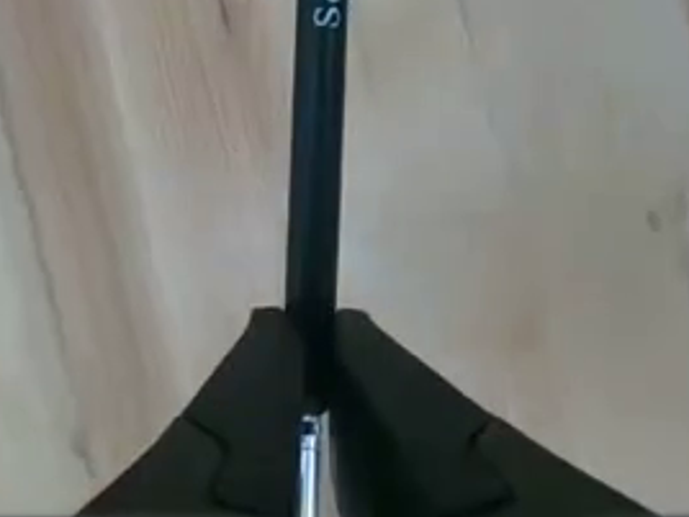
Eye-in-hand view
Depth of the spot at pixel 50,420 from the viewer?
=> 220 mm.
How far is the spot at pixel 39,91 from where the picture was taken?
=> 211 mm.
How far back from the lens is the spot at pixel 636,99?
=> 184 mm.
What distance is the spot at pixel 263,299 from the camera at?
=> 204 mm.
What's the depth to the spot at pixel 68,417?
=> 218 mm.
